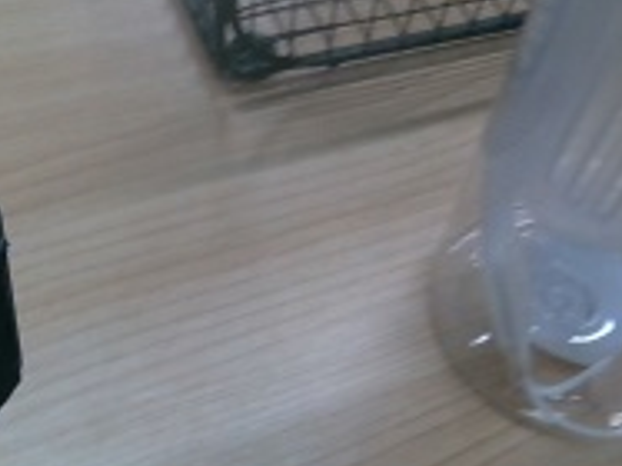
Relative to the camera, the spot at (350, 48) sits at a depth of 240 millimeters.
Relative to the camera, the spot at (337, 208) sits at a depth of 207 millimeters.
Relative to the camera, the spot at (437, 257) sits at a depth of 200 millimeters.
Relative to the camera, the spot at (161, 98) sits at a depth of 225 millimeters.
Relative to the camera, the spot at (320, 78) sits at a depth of 236 millimeters.
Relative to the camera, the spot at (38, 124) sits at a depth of 214 millimeters.
